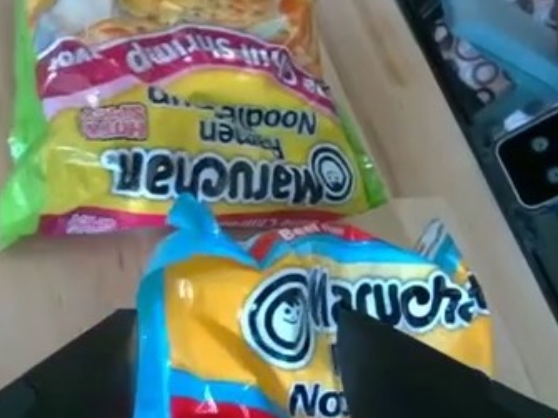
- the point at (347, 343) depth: 103 millimetres.
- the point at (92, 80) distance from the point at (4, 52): 46 millimetres.
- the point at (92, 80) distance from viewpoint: 148 millimetres.
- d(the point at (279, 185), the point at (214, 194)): 25 millimetres.
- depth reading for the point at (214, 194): 167 millimetres.
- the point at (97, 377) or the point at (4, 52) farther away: The point at (4, 52).
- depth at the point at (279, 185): 182 millimetres.
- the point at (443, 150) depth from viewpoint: 321 millimetres.
